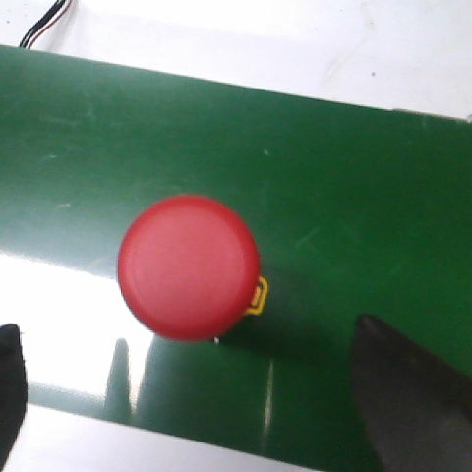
Give me the width of the red button, please.
(A) 0.5cm (B) 0.9cm (C) 1.7cm (D) 3.1cm
D
Estimate depth: the red button.
(A) 10.6cm (B) 5.7cm
A
